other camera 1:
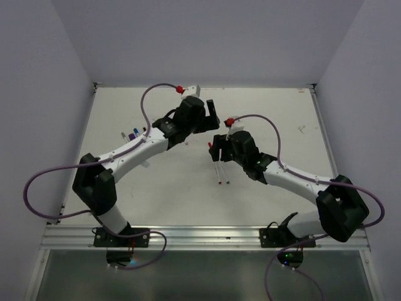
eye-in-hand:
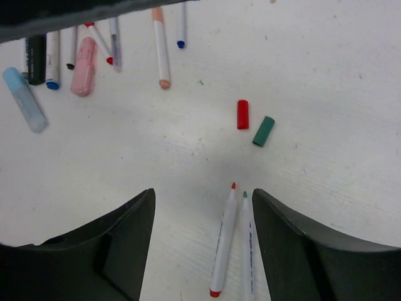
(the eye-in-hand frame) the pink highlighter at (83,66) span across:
1 inch
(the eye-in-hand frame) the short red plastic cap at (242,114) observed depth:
10 inches
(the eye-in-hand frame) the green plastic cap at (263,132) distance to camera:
10 inches
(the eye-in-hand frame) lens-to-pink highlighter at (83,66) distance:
13 inches
